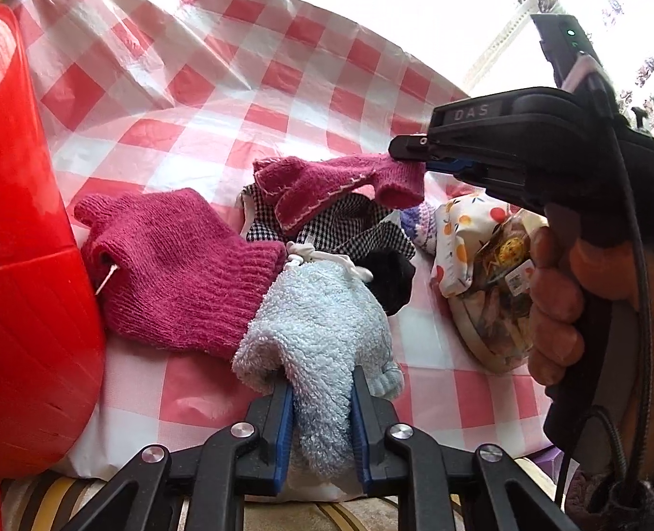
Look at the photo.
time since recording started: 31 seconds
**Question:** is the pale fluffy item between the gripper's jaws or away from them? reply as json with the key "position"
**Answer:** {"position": "between the jaws"}

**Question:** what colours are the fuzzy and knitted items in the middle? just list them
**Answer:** magenta and pale blue

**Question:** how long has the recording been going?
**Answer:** it's been going for 31 seconds.

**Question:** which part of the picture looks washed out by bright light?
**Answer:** the top right

**Question:** What is the Euclidean distance between pixel [342, 99] and the ribbed magenta knit sock at [179, 270]? A rough figure will do.
**Answer:** 402 mm

**Question:** Which is closer to where the photo was taken from, pixel [322, 293] or the point at [354, 226]?
**Answer:** pixel [322, 293]

